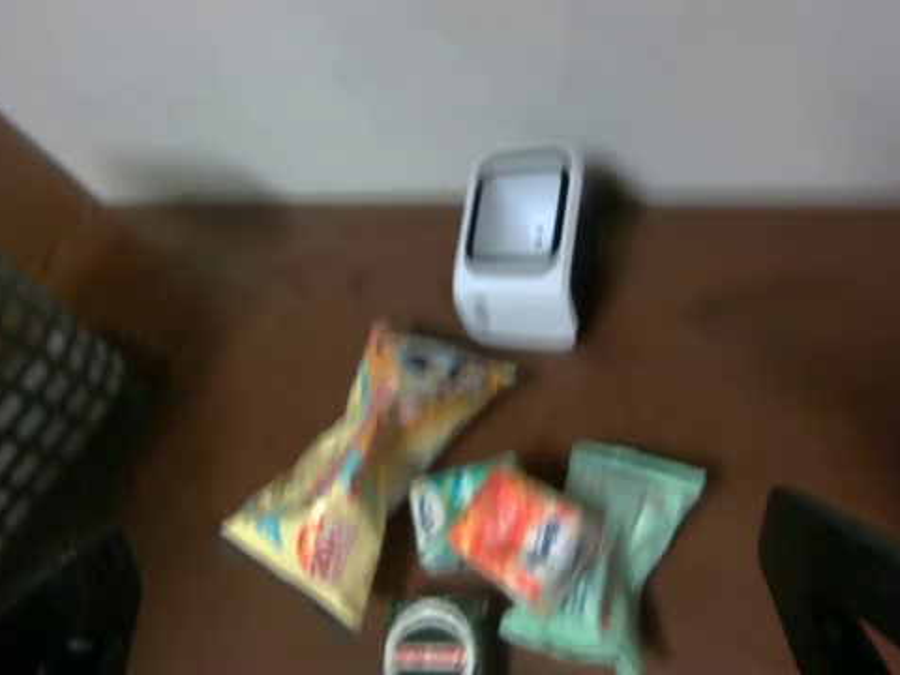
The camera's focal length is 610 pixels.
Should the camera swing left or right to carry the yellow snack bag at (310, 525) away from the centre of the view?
right
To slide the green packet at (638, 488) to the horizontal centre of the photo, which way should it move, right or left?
left
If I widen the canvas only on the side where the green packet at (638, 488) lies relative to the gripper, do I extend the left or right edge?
right
